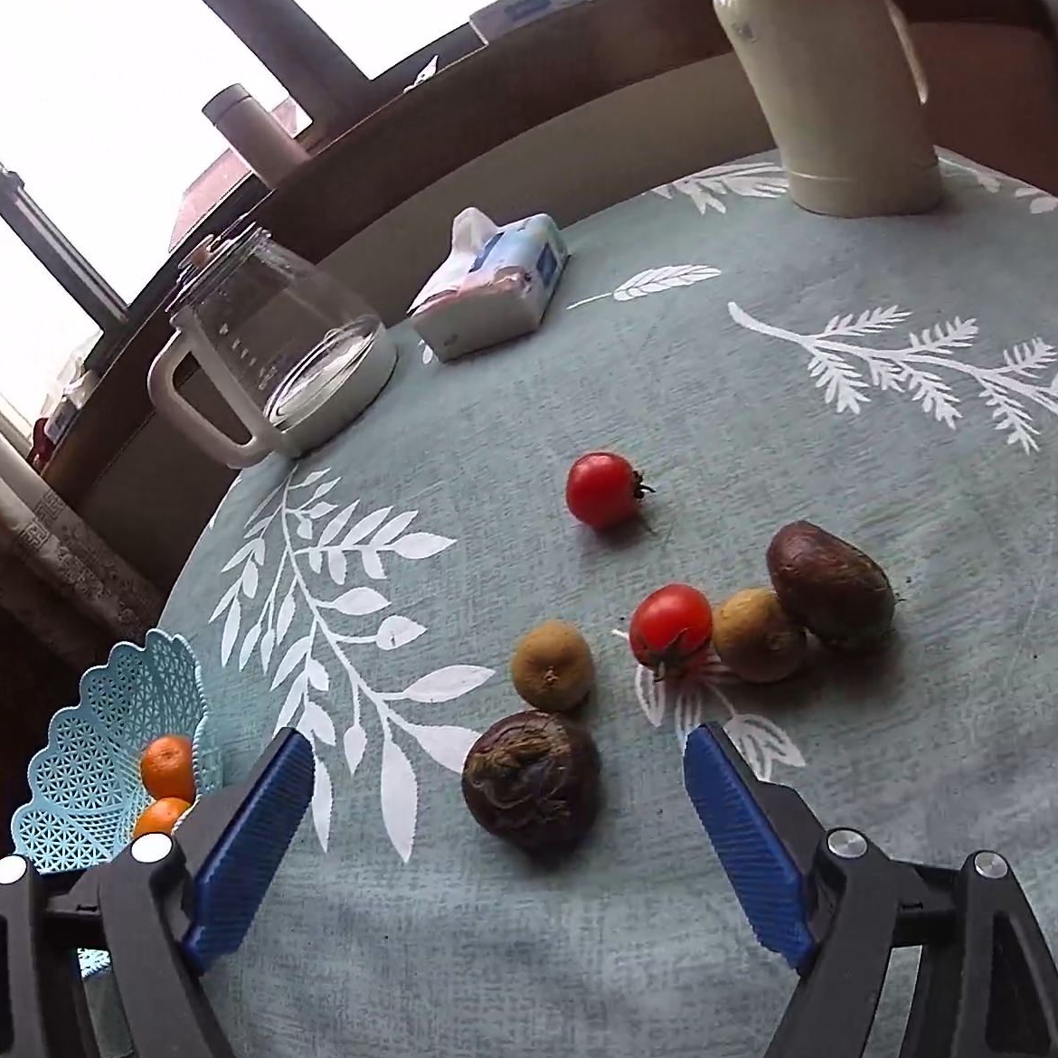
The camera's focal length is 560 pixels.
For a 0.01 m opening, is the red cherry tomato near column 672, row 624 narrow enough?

no

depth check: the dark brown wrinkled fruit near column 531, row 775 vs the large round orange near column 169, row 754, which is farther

Measured from the camera, the farther of the dark brown wrinkled fruit near column 531, row 775 and the large round orange near column 169, row 754 is the large round orange.

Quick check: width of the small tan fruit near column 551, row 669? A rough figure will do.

Measured across, the small tan fruit near column 551, row 669 comes to 0.03 m.

